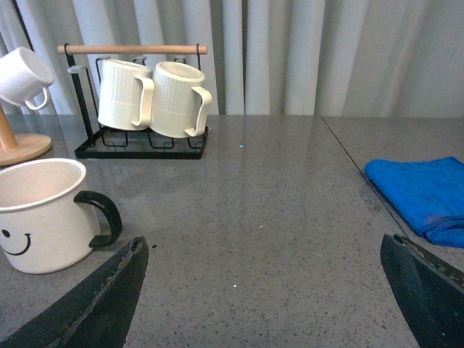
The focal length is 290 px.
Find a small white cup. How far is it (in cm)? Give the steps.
Pixel: (126, 87)
Opposite edges: (123, 129), (129, 62)
Apparent span = sqrt((129 - 123)^2 + (129 - 62)^2) = 67 px
Actual span: about 10.1 cm
Depth = focal length * actual span / apparent span = 290 * 10.1 / 67 = 43.7 cm
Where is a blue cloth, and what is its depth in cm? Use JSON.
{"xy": [424, 190], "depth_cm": 39.4}
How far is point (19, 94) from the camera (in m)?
0.47
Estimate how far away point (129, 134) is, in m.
0.59
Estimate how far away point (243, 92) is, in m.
0.73
